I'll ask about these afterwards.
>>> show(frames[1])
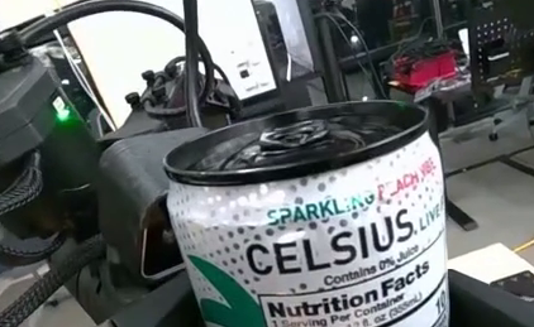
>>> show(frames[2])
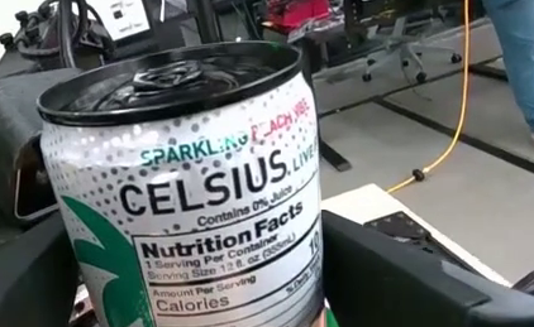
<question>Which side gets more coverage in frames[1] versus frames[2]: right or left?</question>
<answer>left</answer>
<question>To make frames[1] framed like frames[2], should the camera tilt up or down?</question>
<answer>down</answer>
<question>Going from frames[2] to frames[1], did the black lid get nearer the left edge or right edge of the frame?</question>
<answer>right edge</answer>
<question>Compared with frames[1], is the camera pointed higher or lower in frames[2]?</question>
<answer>lower</answer>
